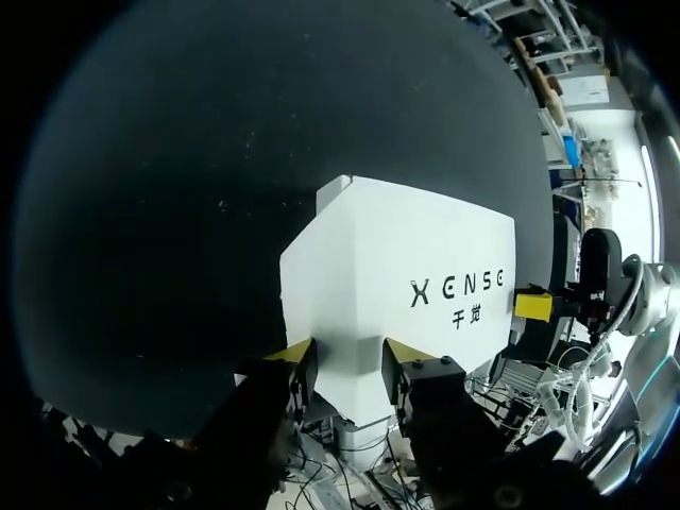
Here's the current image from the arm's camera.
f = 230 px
Work out how far the spot at pixel 423,81 is from the camera's viewpoint. [cm] No need to be exact. Don't use digits. Answer: Seventeen centimetres.
Is it the case that the white box at 404,256 lies farther from the camera than the spot at pixel 489,187? Answer: No.
What distance separates the spot at pixel 309,118 from the camera (cm)? No need to be exact. Don't use digits. Answer: Twelve centimetres.
In this photo, does the spot at pixel 448,296 lie less than 20 centimetres from the point the shot was taken from? Answer: Yes.
Need depth of the spot at pixel 237,257 from the camera. [cm] No need to be exact. Don't use digits. Answer: Twelve centimetres.
